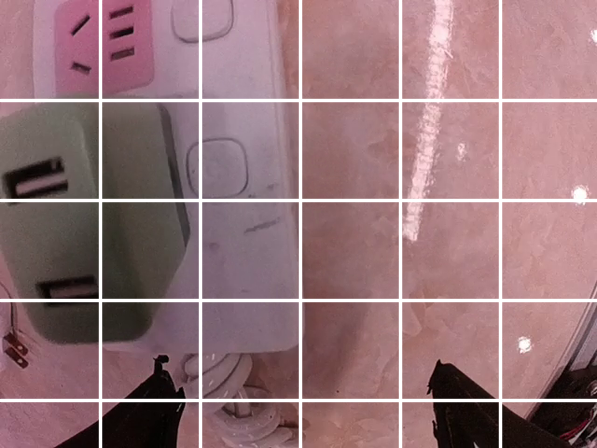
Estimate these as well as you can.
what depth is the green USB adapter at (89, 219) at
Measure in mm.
It's about 39 mm away.
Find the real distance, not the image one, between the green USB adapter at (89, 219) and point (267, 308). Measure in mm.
Best guess: 63 mm.
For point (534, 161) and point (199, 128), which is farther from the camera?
Point (534, 161) is further away.
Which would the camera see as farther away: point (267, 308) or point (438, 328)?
Farther: point (438, 328)
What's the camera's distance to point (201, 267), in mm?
It's roughly 89 mm from the lens.
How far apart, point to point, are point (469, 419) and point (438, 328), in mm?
My estimate is 72 mm.
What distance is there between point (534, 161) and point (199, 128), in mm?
About 129 mm.
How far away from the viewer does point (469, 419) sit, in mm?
Approximately 67 mm.
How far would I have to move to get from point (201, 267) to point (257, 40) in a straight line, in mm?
That's roughly 62 mm.
